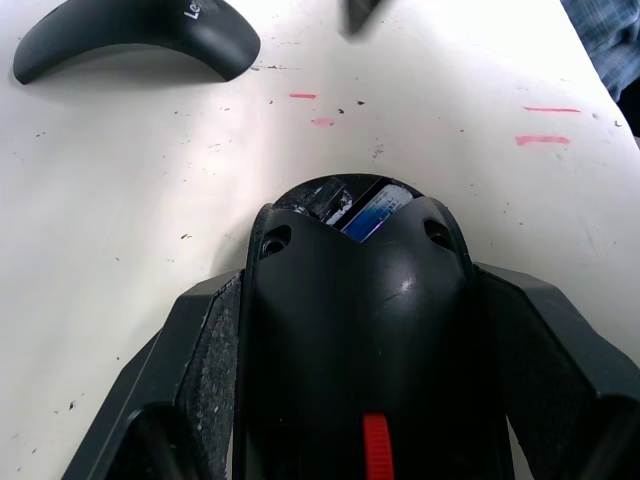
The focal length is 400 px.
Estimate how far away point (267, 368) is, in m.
0.082
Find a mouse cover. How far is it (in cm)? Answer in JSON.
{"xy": [136, 40], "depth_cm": 17.0}
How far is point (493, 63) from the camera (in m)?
0.208
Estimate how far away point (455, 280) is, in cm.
9.3
